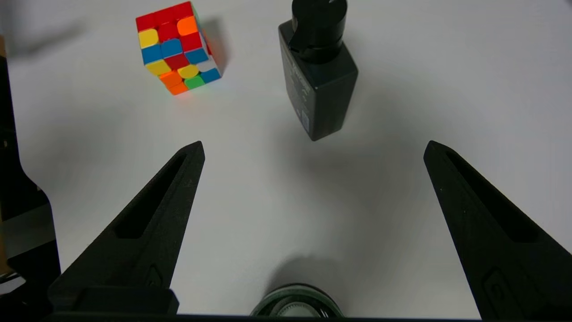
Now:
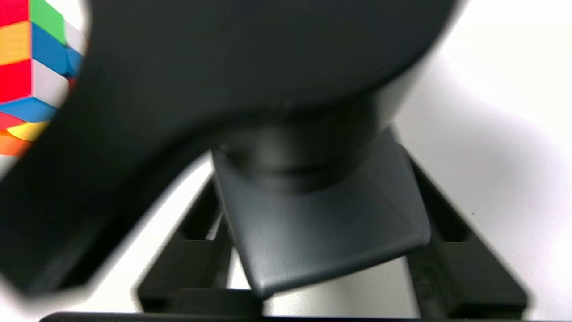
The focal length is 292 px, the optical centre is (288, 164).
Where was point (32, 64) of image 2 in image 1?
[199, 34]
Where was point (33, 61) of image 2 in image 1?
[199, 33]
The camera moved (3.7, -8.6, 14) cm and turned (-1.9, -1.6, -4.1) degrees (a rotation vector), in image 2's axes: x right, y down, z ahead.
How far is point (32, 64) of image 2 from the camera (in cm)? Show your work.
Match in image 1: (199, 34)
Lens distortion: small
Without the rotation = (199, 34) rotated by (1.9, 1.6, 4.1) degrees = (216, 17)
Shift in x = 216 - 32 = 184 px
Pixels from centre = 216 - 288 = -72 px
Depth = (focal length × move right - pixels from centre × move ahead) / shift = (292 × 3.7 - (-72) × 14) / 184 = (1080.4 - (-1008)) / 184 = 2088.4 / 184 = 11.3 cm
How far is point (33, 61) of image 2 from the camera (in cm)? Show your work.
Match in image 1: (199, 33)
Lens distortion: small
Without the rotation = (199, 33) rotated by (1.9, 1.6, 4.1) degrees = (216, 16)
Shift in x = 216 - 33 = 183 px
Pixels from centre = 216 - 288 = -72 px
Depth = (focal length × move right - pixels from centre × move ahead) / shift = (292 × 3.7 - (-72) × 14) / 183 = (1080.4 - (-1008)) / 183 = 2088.4 / 183 = 11.4 cm
